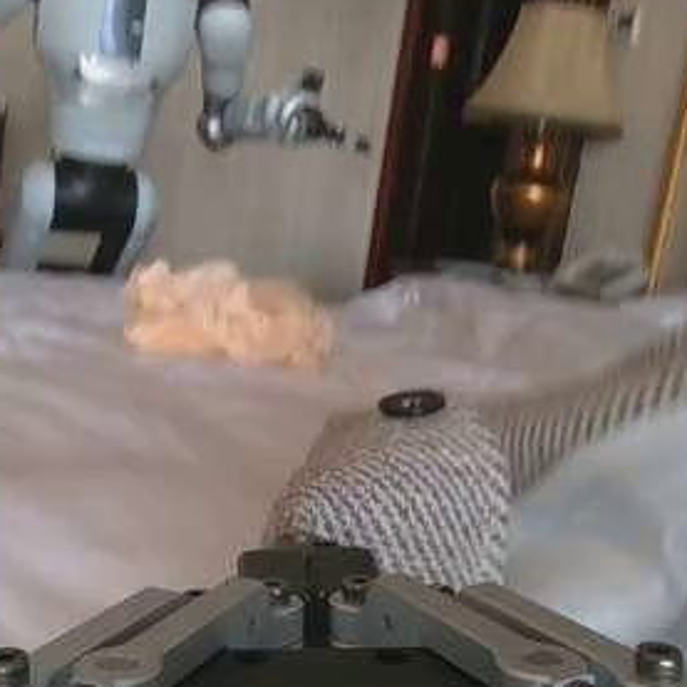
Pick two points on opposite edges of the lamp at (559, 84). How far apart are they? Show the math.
Real span ≈ 60.4 cm
Opposite edges: (496, 215), (597, 7)
Span in pixels = √((597 - 496)² + (215 - 7)²) = 231 px
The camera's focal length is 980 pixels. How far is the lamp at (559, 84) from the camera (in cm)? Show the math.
Distance = focal length × real span / span in pixels = 980 × 60.4 / 231 = 256.2 cm
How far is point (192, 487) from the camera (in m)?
0.77
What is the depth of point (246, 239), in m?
3.88
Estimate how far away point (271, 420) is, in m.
1.00
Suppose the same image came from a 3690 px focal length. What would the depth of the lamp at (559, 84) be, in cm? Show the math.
Distance = focal length × real span / span in pixels = 3690 × 60.4 / 231 = 964.8 cm
